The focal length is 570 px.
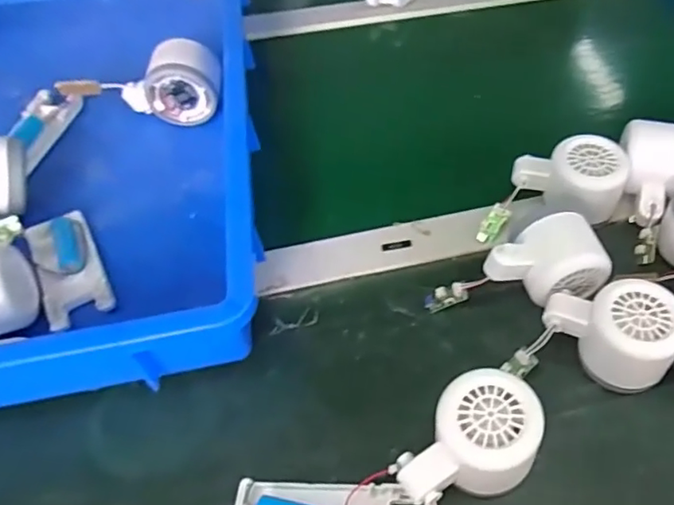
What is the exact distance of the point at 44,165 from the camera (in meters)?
0.532

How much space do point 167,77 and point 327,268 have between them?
0.221 m

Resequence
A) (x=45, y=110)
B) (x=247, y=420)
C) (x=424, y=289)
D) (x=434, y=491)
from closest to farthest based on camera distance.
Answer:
(x=434, y=491)
(x=247, y=420)
(x=424, y=289)
(x=45, y=110)

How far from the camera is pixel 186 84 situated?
52.8 cm

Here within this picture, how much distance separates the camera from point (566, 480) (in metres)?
0.316

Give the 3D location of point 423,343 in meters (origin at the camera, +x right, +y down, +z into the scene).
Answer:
(0.062, 0.063, 0.389)

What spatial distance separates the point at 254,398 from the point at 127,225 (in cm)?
19.3

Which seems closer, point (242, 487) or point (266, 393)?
point (242, 487)

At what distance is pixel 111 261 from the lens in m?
0.455

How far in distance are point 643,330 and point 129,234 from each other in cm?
38.4

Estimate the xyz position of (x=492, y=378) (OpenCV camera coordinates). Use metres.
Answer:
(0.088, 0.071, 0.312)

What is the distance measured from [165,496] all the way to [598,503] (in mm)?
249

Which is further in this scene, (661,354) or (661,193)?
(661,193)

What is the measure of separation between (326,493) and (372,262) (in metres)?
0.172

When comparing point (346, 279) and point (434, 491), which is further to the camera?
point (346, 279)

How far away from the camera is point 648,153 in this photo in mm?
408

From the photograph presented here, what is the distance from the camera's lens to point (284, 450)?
1.169ft

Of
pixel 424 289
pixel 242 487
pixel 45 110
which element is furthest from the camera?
pixel 45 110

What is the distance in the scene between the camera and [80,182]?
0.526 meters

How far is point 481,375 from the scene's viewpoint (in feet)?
1.029

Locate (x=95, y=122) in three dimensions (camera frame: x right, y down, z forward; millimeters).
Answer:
(-211, -118, 572)

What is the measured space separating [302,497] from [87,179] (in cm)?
33.8

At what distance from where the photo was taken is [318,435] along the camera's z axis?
14.22 inches
